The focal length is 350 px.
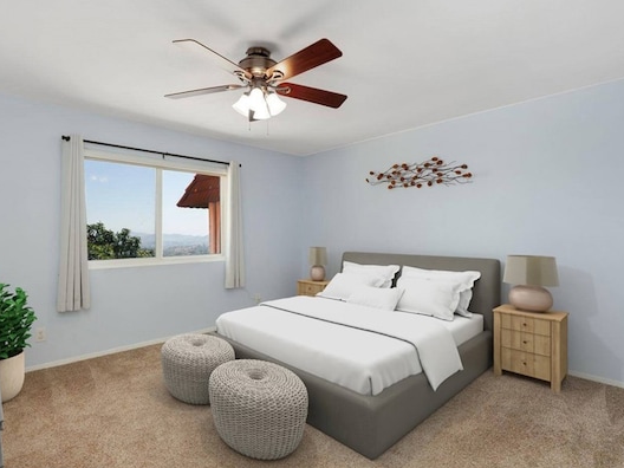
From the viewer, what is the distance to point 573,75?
114 inches

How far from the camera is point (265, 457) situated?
1.96 m

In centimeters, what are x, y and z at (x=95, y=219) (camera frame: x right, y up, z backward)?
(-230, 16, -358)

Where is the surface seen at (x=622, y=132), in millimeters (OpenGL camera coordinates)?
(2483, 813, -3016)

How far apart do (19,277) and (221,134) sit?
2540 mm

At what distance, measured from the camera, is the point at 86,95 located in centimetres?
295

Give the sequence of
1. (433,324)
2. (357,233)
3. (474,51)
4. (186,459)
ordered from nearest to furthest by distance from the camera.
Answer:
(186,459)
(474,51)
(433,324)
(357,233)

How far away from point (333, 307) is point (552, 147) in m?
2.45

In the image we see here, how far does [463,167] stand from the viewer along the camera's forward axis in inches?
152

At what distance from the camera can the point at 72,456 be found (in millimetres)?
1932

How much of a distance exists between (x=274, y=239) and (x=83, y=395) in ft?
9.94

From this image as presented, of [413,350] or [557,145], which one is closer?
[413,350]

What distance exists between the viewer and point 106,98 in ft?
9.98

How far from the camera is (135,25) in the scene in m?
1.99

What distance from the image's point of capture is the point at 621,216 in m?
3.02

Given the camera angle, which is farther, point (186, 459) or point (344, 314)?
point (344, 314)

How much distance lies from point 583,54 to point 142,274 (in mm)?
4309

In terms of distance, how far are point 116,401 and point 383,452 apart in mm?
1964

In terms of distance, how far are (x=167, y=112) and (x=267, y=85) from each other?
1656 mm

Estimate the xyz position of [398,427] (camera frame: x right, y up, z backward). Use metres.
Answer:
(0.52, -1.18, -2.19)

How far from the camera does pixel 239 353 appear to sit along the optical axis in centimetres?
286

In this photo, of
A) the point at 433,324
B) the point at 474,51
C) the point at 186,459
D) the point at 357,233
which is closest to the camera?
the point at 186,459
